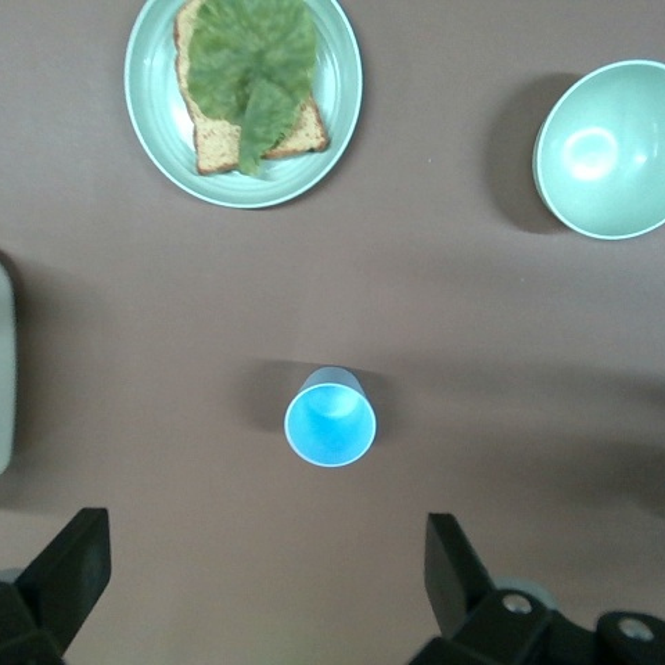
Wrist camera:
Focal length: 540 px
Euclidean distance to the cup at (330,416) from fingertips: 38 cm
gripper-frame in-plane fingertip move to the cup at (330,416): right by 4 cm, down by 5 cm
